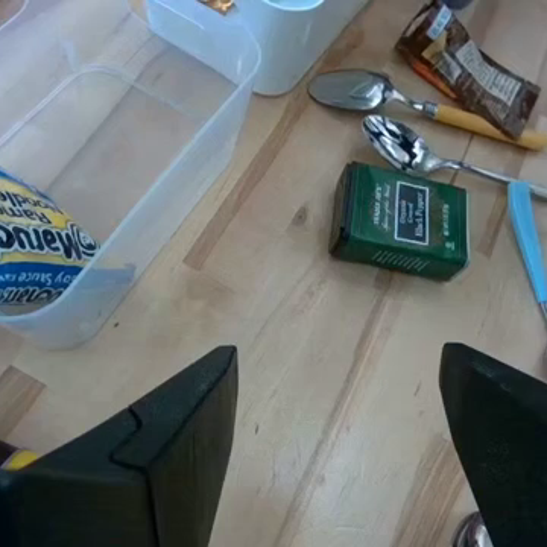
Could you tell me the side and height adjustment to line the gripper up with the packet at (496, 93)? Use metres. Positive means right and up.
(0.151, 0.061)
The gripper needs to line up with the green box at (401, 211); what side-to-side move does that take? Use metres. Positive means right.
0.054
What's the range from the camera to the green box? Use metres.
0.303
